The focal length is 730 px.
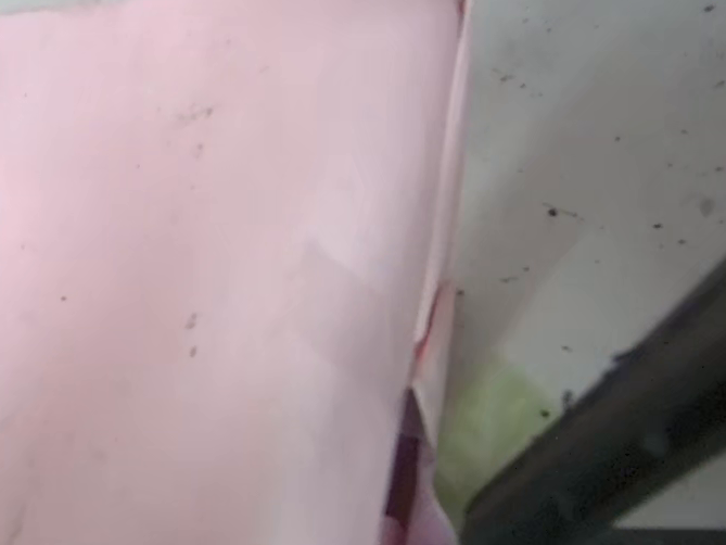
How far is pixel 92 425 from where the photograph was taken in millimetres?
96

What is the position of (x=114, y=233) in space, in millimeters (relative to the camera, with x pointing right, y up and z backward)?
(-39, 6, -110)

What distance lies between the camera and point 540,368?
0.588 feet

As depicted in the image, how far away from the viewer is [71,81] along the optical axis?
0.124 metres

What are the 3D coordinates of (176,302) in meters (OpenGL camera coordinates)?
(-0.027, -0.004, -0.103)

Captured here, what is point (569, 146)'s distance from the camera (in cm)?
20.9

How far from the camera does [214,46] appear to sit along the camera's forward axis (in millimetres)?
121

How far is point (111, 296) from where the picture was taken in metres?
0.105

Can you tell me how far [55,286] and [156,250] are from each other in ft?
0.058

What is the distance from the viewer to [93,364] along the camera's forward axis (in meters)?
0.100

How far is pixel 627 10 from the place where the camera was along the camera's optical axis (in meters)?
0.231

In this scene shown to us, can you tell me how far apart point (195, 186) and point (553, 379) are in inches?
3.89

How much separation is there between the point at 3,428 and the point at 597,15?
0.636 feet

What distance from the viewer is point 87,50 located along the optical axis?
4.99 inches

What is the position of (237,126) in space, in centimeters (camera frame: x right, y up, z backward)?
(-1.9, 2.1, -11.2)
